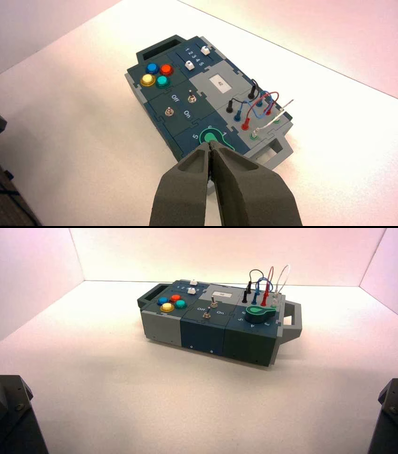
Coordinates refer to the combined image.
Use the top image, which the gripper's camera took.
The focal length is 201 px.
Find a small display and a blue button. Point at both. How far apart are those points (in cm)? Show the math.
Small display: pixel (220, 84), depth ≈ 42.8 cm
Blue button: pixel (152, 68), depth ≈ 44.8 cm
Difference across the image ≈ 15.6 cm
Depth difference = 44.8 - 42.8 = 2.0 cm
Straight-line distance = sqrt(difference across the image^2 + depth difference^2) = sqrt(15.6^2 + 2.0^2) = 15.7 cm
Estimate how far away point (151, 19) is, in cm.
70.1
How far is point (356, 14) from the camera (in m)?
0.441
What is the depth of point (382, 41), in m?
0.445
